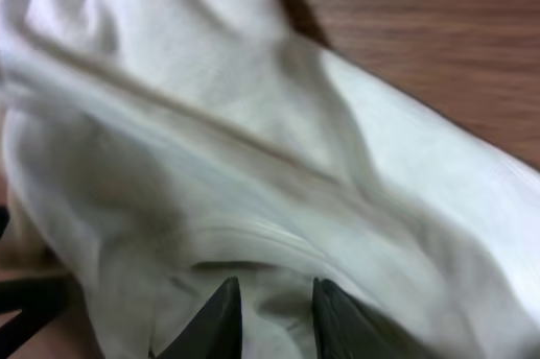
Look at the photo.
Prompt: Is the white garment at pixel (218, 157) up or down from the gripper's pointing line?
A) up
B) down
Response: A)

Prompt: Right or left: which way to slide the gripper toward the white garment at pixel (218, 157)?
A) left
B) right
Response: A)

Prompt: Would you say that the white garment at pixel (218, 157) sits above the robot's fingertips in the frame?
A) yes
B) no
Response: A)

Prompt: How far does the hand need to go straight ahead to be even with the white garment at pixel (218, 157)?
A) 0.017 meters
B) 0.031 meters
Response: B)

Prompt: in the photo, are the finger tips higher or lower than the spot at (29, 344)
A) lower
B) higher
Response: B)

